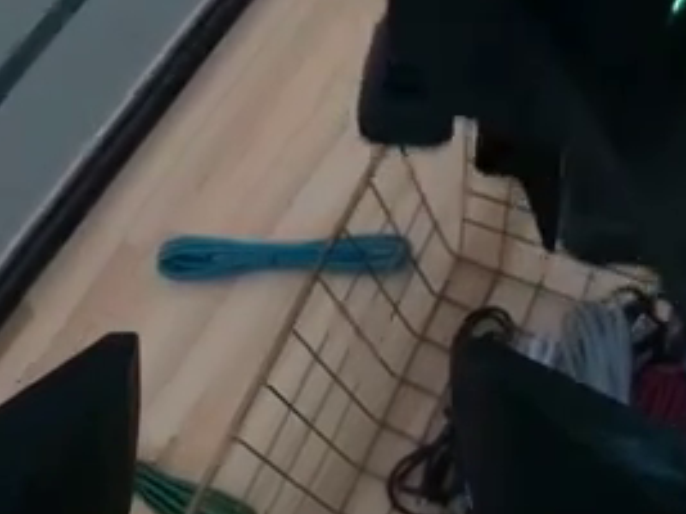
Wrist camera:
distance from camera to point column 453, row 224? 541 millimeters.
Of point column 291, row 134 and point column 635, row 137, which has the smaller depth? Point column 635, row 137.
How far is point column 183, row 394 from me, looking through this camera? 518 millimeters.
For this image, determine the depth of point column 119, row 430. 89 millimeters.
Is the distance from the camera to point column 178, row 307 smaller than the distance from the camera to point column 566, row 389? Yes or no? No.
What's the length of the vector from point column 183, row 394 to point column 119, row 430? 440 millimeters.
